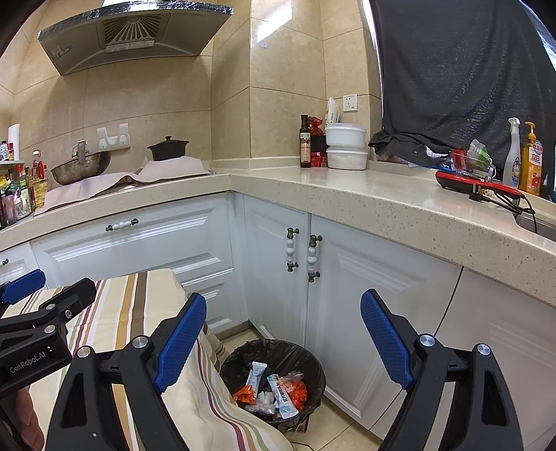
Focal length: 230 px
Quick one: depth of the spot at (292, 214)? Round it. 22 inches from the camera.
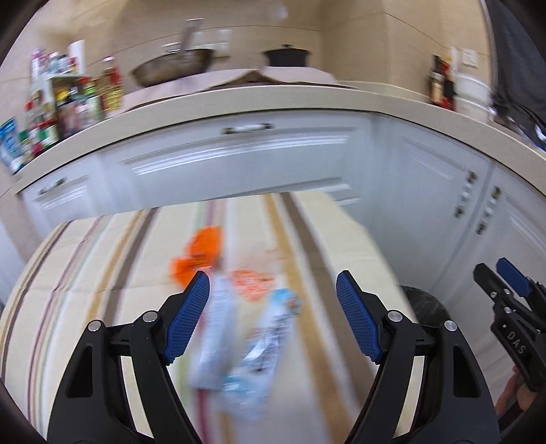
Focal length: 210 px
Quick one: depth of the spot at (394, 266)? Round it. 26 inches from the camera.
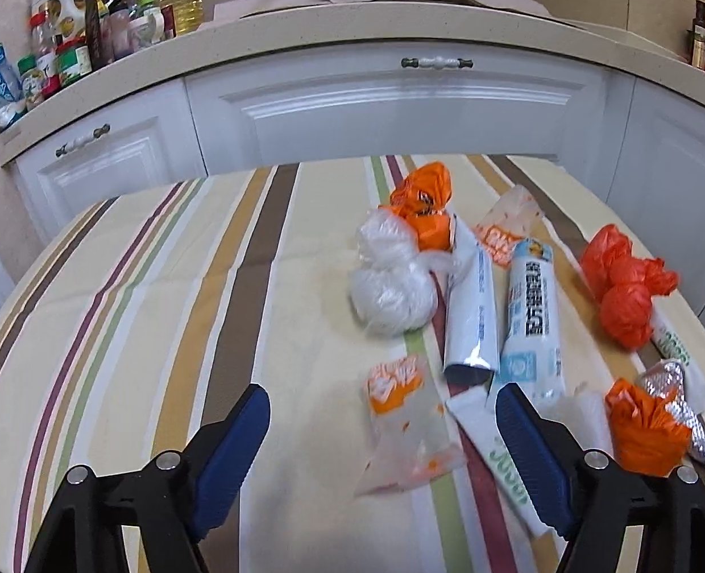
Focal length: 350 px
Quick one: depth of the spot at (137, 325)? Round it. 10 inches from the camera.
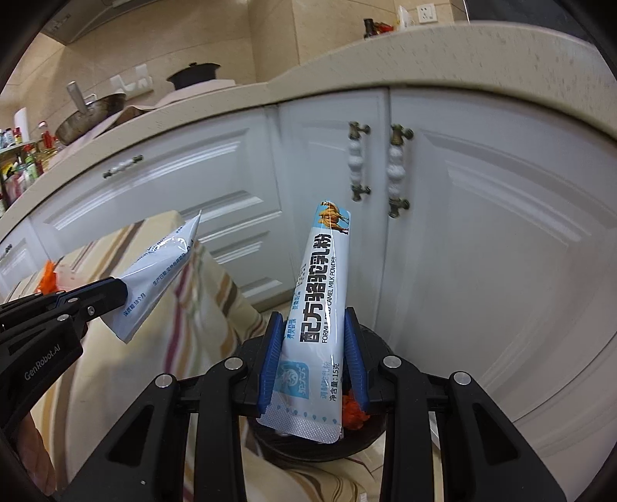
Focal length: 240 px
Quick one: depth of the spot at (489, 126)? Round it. 5 inches from the camera.
